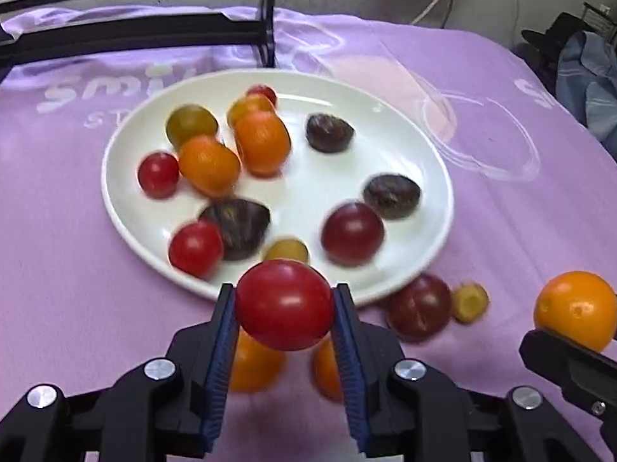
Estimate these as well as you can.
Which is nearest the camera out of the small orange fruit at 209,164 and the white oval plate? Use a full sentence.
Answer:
In this photo, of the small orange fruit at 209,164 and the white oval plate, the one closer to the camera is the small orange fruit.
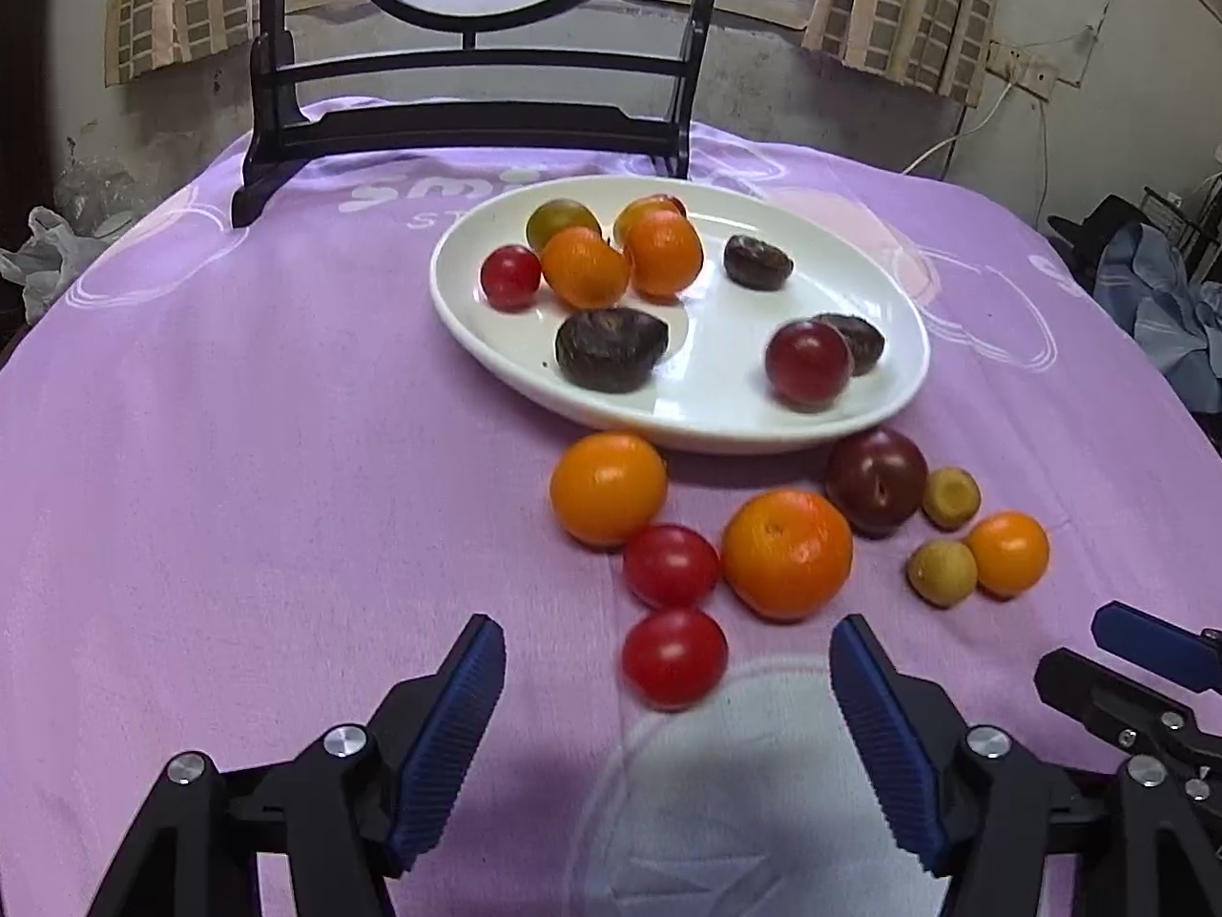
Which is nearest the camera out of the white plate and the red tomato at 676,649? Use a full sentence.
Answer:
In this photo, of the white plate and the red tomato at 676,649, the one closer to the camera is the red tomato.
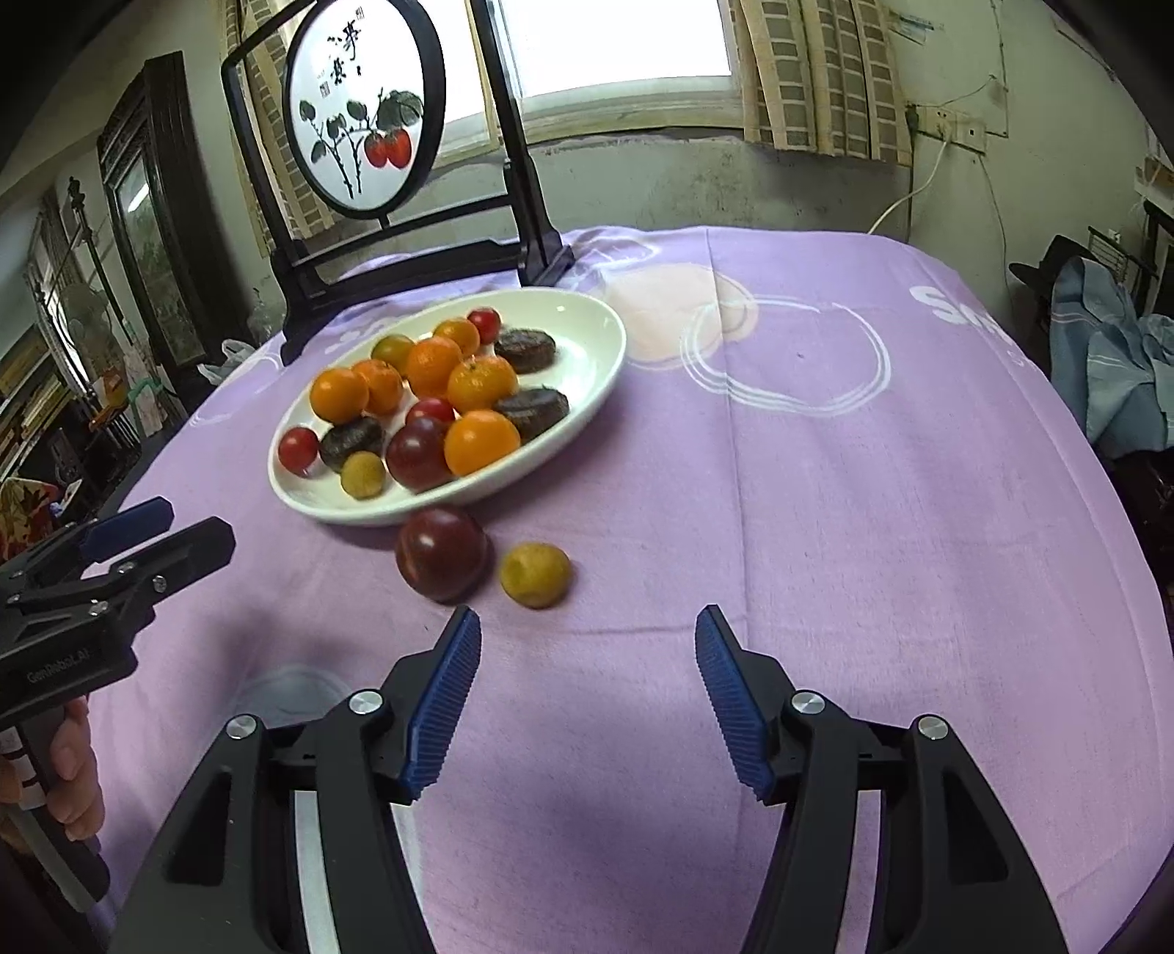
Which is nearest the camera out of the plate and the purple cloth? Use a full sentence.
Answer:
In this photo, of the plate and the purple cloth, the one closer to the camera is the purple cloth.
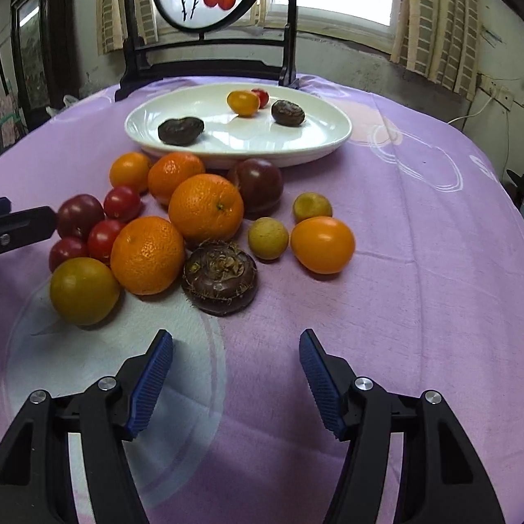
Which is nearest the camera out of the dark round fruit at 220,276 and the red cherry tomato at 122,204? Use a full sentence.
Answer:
In this photo, of the dark round fruit at 220,276 and the red cherry tomato at 122,204, the one closer to the camera is the dark round fruit.
